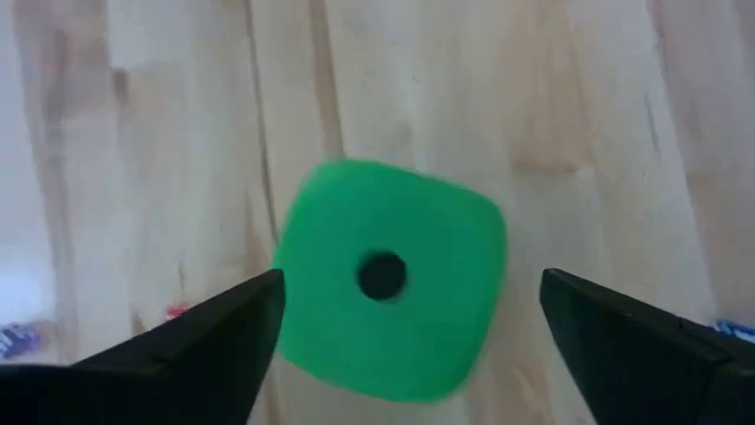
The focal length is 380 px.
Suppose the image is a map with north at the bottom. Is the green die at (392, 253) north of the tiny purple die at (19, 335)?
no
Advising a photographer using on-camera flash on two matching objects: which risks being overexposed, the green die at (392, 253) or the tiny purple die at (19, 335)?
the green die
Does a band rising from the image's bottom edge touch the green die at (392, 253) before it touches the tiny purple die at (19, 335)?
no
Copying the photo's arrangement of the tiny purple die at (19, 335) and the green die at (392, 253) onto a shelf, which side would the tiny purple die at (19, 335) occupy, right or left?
left
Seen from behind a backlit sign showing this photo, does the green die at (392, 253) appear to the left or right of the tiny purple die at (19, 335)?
left
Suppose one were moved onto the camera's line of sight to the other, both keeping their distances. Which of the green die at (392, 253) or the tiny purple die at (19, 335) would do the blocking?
the green die
